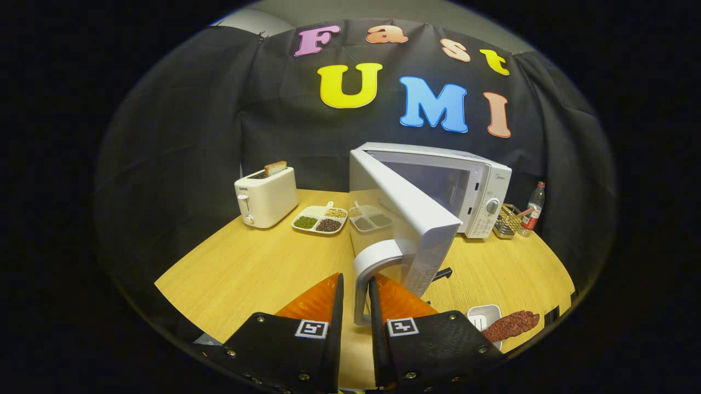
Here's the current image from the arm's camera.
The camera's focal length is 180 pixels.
### Estimate depth: the wooden table at (x=246, y=273).
A: 30.6 centimetres B: 11.4 centimetres C: 18.7 centimetres D: 7.0 centimetres
A: 30.6 centimetres

### distance camera the door handle at (x=366, y=279)
A: 19.6 centimetres B: 12.4 centimetres
B: 12.4 centimetres

### Which one's further back, the spot at pixel (x=293, y=113) or the spot at pixel (x=416, y=221)?
A: the spot at pixel (x=293, y=113) B: the spot at pixel (x=416, y=221)
A: the spot at pixel (x=293, y=113)

### What depth does the camera see the white toaster at (x=266, y=197) at?
A: 79.8 centimetres B: 46.1 centimetres C: 137.9 centimetres
B: 46.1 centimetres

### For this image, determine the depth of the spot at pixel (x=431, y=127).
A: 117.5 centimetres B: 70.7 centimetres
B: 70.7 centimetres

### how much farther is the spot at pixel (x=430, y=288) compared to the microwave door at (x=408, y=219)
A: 9.3 centimetres B: 33.8 centimetres C: 17.7 centimetres
C: 17.7 centimetres

